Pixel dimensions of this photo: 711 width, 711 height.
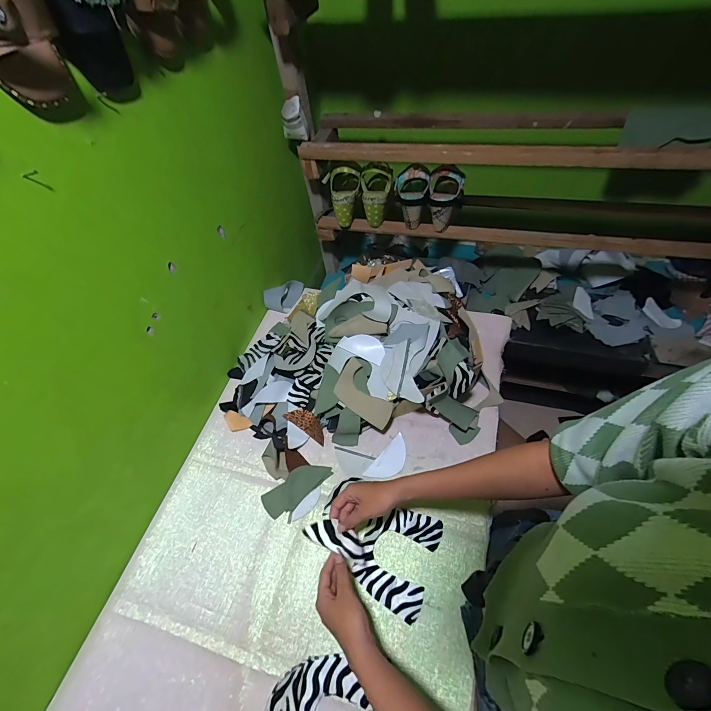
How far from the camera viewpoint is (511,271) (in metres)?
1.06

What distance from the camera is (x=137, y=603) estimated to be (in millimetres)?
576

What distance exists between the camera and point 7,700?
47.0 centimetres

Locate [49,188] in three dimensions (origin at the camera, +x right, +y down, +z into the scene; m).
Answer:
(-0.359, -0.195, 0.397)

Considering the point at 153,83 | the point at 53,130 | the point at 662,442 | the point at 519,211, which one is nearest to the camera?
the point at 662,442

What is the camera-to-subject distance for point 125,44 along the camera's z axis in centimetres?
44.4

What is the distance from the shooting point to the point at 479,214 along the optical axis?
1.04 metres

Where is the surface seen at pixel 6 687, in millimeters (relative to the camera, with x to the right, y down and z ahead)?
(-476, 454, 464)

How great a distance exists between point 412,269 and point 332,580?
0.65 meters

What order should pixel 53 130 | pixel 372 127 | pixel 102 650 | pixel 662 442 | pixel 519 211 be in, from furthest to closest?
pixel 519 211, pixel 372 127, pixel 102 650, pixel 53 130, pixel 662 442

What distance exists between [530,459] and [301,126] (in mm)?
852

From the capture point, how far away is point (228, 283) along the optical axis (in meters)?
0.75

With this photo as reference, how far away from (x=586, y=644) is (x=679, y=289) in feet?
4.04

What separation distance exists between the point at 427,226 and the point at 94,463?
867 millimetres

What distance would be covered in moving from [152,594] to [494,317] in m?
0.89

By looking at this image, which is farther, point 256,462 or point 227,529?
point 256,462

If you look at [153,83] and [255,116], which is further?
[255,116]

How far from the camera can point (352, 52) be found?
38.58 inches

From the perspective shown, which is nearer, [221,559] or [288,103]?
[221,559]

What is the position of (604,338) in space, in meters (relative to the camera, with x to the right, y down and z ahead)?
(0.675, -0.046, 0.920)

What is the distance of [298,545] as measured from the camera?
0.61 meters

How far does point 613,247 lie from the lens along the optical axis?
0.81 meters

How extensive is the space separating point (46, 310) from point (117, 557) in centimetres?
46.4
